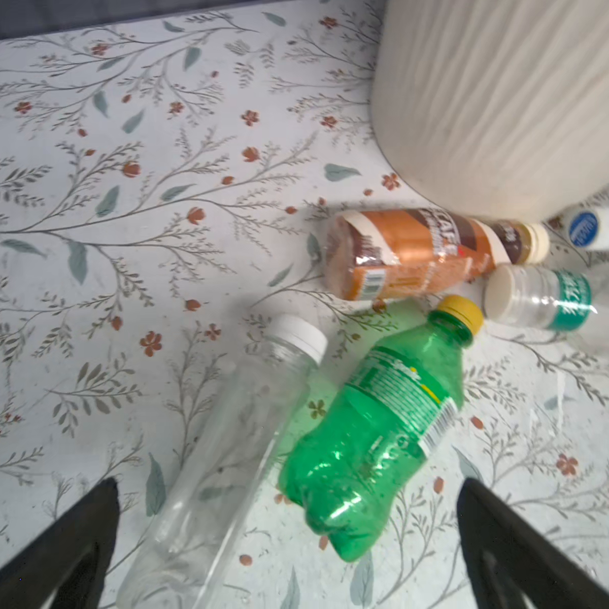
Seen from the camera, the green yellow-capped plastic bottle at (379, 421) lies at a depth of 0.182m.
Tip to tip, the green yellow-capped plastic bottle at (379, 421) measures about 0.156m.
